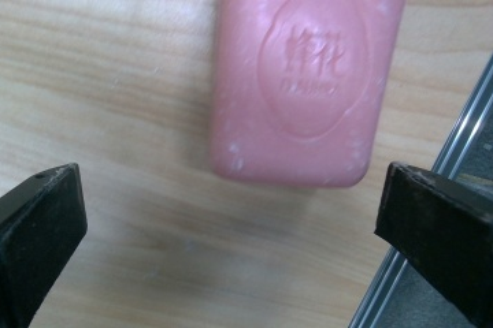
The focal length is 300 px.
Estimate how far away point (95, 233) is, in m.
0.124
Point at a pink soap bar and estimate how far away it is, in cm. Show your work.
Location: (304, 49)
Opposite edges: (216, 84), (382, 95)
Apparent size = √((382 − 216)² + (95 − 84)²) = 166 px
Real size ≈ 5.0 cm
Distance from the camera = focal length × real size / apparent size = 300 × 5.0 / 166 = 9.0 cm
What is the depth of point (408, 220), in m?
0.080
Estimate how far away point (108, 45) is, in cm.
10.6
